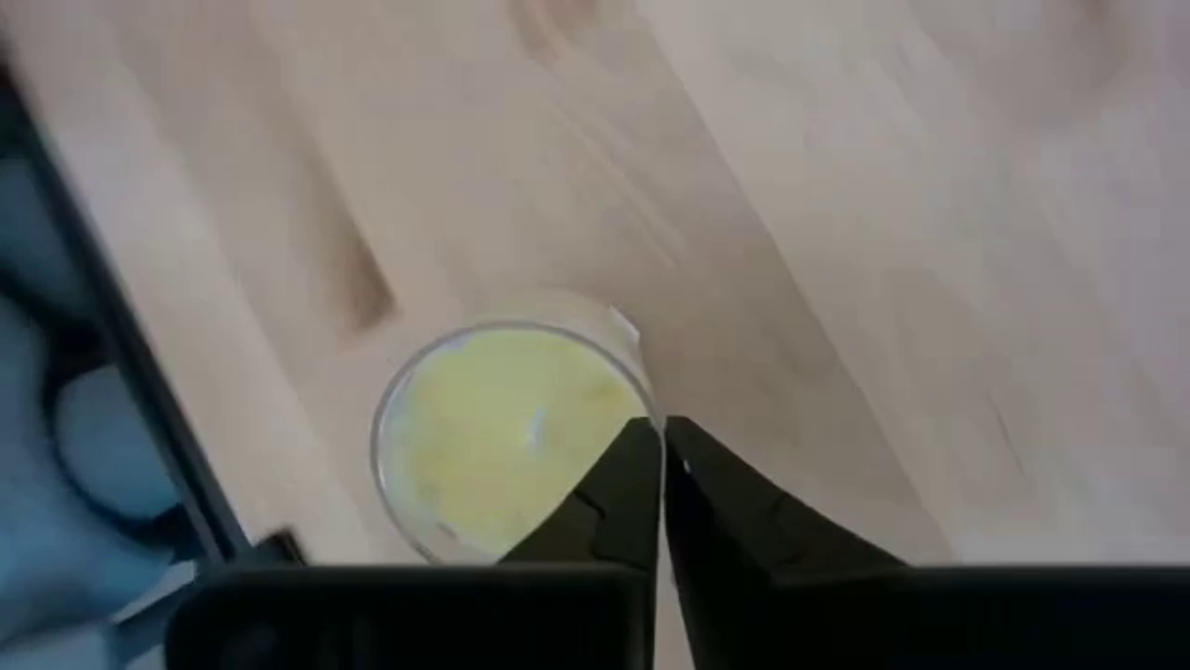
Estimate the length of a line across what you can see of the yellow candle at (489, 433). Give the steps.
Actual size ≈ 5.7 cm
Opposite edges: (405, 521), (578, 341)
Size in the image = √((578 - 405)² + (521 - 341)²) = 250 px
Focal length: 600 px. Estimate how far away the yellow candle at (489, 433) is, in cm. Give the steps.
Distance from the camera = focal length × actual size / size in the image = 600 × 5.7 / 250 = 13.7 cm
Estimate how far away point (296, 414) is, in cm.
19.5
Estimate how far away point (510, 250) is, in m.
0.164
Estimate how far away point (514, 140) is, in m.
0.161
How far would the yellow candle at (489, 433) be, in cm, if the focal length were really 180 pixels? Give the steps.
Distance from the camera = focal length × actual size / size in the image = 180 × 5.7 / 250 = 4.1 cm
